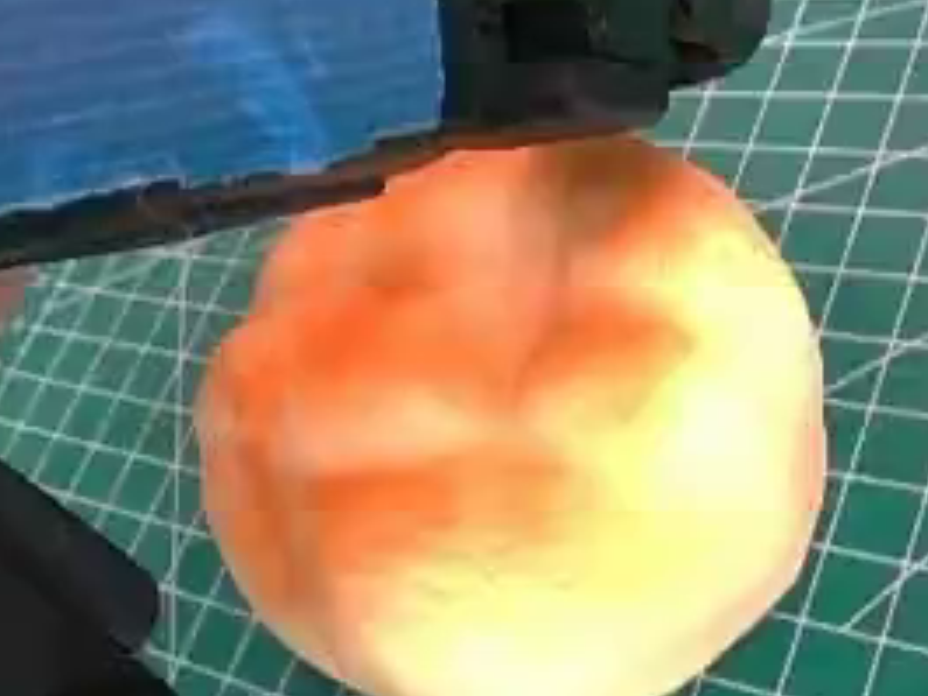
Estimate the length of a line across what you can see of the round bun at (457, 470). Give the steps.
Physical size ≈ 7.5 cm
Edges: (227, 569), (810, 320)
Size in pixels = √((810 - 227)² + (569 - 320)²) = 634 px
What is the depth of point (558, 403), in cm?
14.2
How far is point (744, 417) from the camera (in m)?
0.144
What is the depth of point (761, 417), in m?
0.146
